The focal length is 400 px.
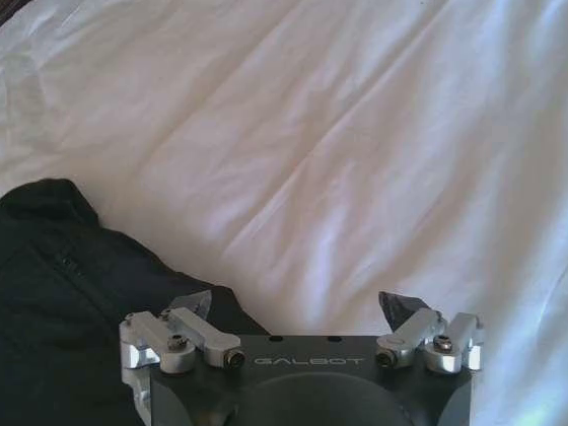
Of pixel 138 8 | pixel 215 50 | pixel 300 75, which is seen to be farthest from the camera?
pixel 138 8

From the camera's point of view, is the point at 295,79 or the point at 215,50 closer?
the point at 295,79

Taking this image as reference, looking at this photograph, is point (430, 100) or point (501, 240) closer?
point (501, 240)

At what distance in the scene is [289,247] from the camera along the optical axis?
12.71 inches

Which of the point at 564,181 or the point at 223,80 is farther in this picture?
the point at 223,80

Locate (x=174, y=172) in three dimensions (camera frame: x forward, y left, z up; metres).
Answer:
(0.444, 0.123, 0.045)

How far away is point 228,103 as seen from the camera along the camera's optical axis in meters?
0.45

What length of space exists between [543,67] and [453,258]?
157 mm

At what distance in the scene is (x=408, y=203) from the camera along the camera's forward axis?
0.29m

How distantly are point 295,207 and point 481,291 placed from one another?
0.15 metres

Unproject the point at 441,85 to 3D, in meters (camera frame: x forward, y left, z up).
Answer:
(0.322, -0.127, 0.103)

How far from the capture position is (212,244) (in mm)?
367

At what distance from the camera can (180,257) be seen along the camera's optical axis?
380 mm

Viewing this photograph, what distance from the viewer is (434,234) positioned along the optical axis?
27.2 cm

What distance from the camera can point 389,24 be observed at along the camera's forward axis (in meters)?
0.38

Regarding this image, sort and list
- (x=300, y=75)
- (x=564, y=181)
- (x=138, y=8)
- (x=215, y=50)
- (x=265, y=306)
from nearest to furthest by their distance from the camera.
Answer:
1. (x=564, y=181)
2. (x=265, y=306)
3. (x=300, y=75)
4. (x=215, y=50)
5. (x=138, y=8)

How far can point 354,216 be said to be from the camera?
1.005 ft

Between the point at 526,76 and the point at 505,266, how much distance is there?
14.7 centimetres

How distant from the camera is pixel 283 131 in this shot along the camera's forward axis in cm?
38.9

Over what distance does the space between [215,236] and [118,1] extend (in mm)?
770

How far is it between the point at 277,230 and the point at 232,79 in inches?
8.78

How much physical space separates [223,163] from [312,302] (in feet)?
0.61

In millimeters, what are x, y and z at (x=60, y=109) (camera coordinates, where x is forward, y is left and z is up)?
(682, 391, 182)
